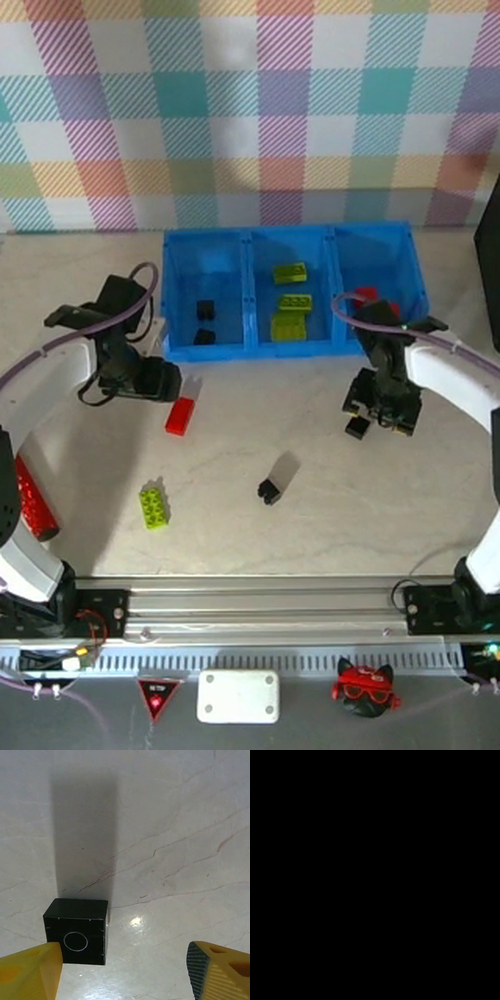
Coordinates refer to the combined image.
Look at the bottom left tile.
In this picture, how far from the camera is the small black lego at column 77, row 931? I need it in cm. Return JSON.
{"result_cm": 11}

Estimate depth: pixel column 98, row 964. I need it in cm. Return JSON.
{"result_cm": 11}

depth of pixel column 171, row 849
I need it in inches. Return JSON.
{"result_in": 4}

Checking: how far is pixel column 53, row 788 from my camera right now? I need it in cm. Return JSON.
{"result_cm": 10}

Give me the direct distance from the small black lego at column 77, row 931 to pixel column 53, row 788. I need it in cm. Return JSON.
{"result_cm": 7}

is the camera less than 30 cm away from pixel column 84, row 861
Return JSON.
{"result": true}

